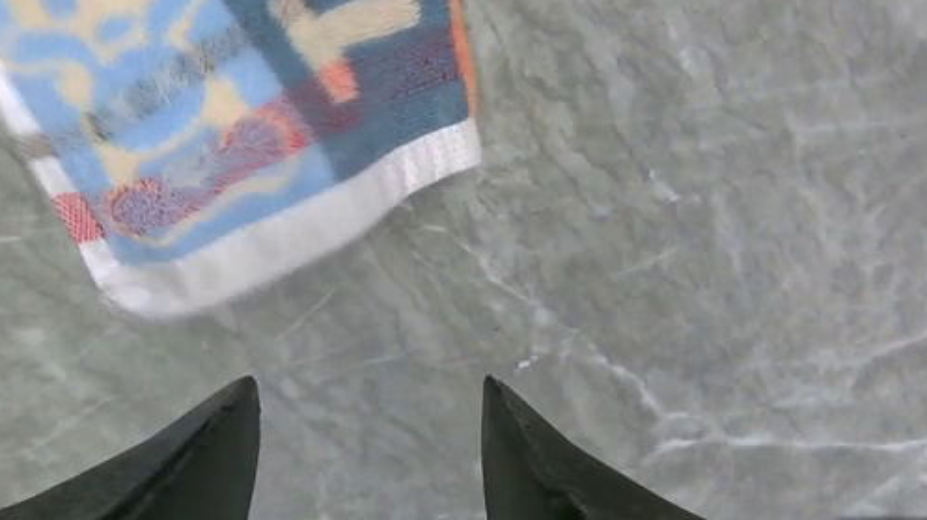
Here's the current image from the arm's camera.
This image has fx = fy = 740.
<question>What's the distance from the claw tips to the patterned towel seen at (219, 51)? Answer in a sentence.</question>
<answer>It's 132 mm.</answer>
